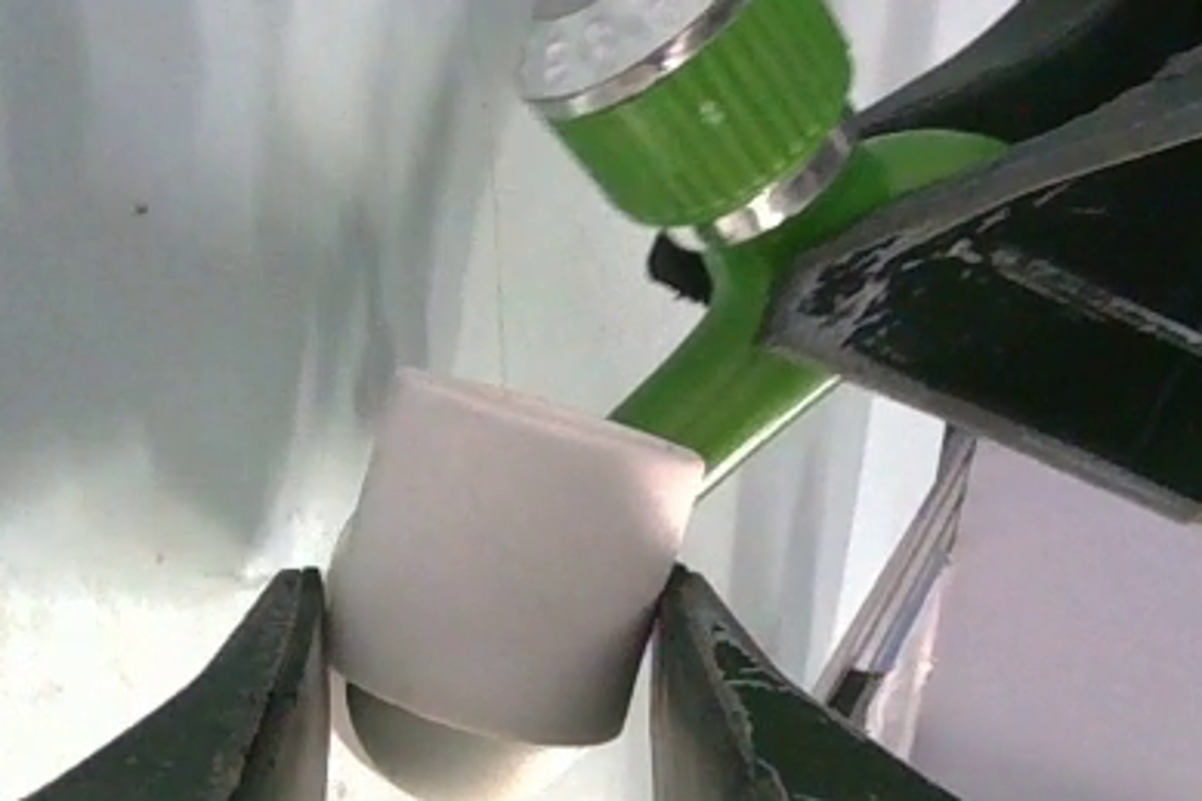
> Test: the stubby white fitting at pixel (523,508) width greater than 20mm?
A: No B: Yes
B
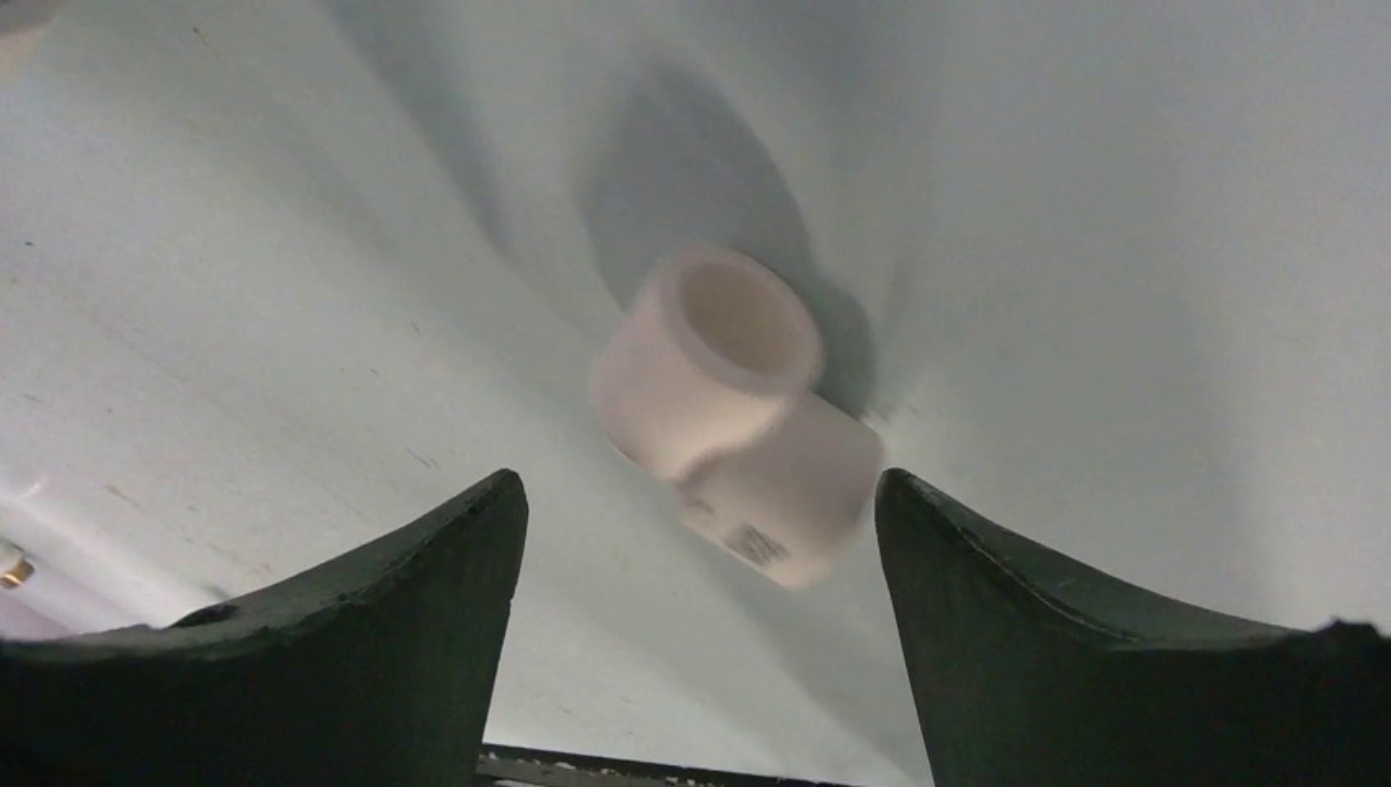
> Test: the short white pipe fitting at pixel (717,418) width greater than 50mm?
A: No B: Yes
A
